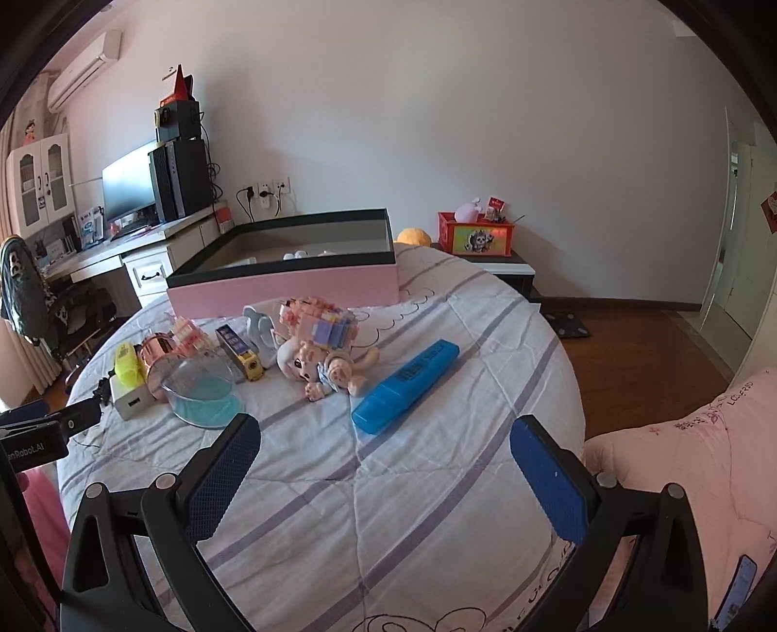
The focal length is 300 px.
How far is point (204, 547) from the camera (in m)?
0.11
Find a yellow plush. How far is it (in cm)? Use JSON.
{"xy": [411, 236], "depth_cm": 118.4}
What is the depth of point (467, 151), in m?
1.21
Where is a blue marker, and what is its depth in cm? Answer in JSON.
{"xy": [403, 389], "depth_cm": 19.2}
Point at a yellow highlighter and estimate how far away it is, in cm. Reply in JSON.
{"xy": [127, 372], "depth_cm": 18.6}
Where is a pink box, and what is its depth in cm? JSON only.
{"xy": [241, 268], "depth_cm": 28.9}
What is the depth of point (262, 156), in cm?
120.0
